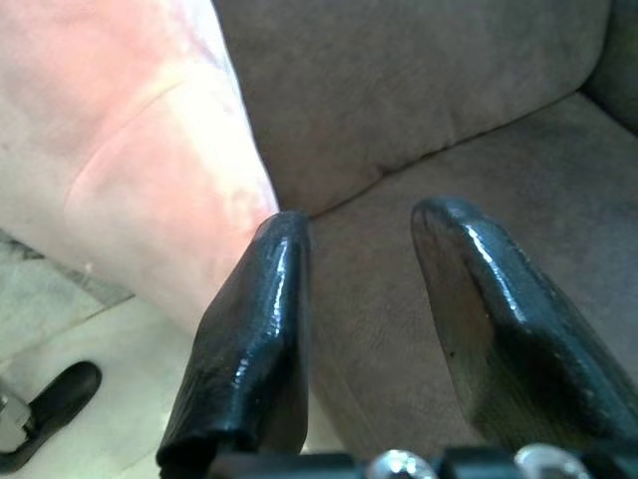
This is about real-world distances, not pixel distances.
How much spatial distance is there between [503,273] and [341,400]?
1.309 ft

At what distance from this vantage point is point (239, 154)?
188 mm

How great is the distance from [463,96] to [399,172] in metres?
0.100

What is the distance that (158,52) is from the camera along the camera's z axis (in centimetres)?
17.3

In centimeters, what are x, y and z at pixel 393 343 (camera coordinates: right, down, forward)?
(7.3, 10.8, 37.8)

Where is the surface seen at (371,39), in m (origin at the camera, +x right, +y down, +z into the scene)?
(0.048, -0.167, 0.347)

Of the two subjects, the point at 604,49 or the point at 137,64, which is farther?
the point at 604,49

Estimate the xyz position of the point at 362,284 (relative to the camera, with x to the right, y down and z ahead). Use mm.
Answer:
(45, 53, 394)

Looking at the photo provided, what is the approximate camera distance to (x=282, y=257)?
0.071 meters

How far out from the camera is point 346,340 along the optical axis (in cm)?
39.6

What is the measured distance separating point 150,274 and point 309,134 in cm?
18.9

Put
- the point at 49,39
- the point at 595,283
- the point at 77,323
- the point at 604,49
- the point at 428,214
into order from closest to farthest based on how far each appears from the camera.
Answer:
the point at 428,214 → the point at 49,39 → the point at 595,283 → the point at 604,49 → the point at 77,323

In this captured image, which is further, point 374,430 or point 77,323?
point 77,323

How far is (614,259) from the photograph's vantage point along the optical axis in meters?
0.398

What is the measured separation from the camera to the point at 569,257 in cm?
39.4

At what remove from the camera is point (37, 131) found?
6.75 inches

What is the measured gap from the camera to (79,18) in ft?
0.519

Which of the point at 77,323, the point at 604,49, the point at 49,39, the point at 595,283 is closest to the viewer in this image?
the point at 49,39

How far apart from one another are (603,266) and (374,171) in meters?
0.250

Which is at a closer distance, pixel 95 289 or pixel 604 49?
pixel 604 49

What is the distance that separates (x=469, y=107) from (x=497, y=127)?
0.253 ft

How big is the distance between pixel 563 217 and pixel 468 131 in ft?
0.445

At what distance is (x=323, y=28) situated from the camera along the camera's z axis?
333mm
